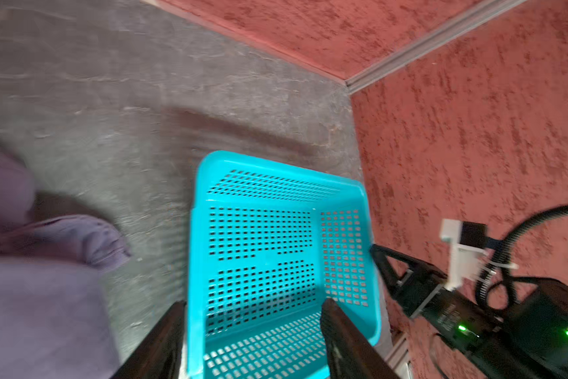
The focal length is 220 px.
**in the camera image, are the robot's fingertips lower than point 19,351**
No.

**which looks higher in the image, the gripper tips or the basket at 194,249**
The basket at 194,249 is higher in the image.

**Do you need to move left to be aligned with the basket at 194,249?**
Yes

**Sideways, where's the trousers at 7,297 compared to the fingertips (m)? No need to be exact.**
I'd say 0.16 metres left.

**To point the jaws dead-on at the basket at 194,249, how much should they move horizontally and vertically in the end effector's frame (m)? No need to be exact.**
Move the gripper 0.06 metres left and 0.06 metres down.

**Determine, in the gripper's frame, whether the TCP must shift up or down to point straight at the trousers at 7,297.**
Go down.

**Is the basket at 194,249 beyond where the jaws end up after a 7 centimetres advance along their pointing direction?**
Yes

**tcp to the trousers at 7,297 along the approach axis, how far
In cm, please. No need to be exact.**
That'd be 3 centimetres.

